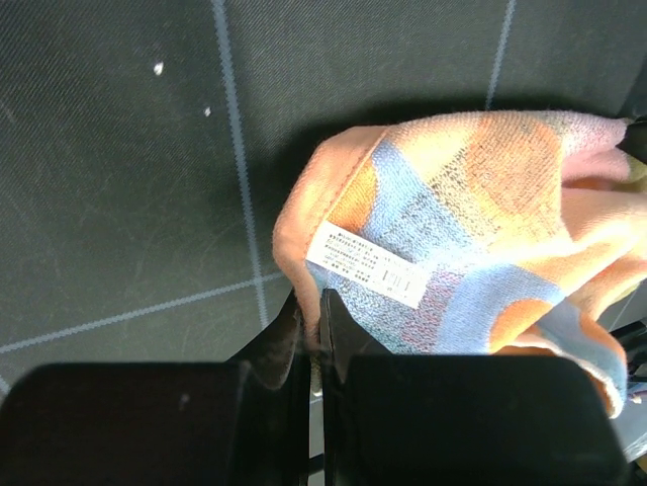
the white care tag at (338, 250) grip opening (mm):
17
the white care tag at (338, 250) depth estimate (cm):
14.8
